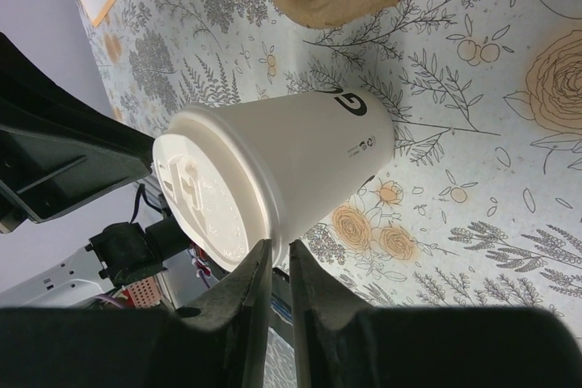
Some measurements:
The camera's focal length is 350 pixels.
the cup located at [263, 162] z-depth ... 144mm
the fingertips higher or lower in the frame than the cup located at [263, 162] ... lower
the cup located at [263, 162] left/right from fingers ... 7mm to the left
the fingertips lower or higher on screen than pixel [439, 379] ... higher
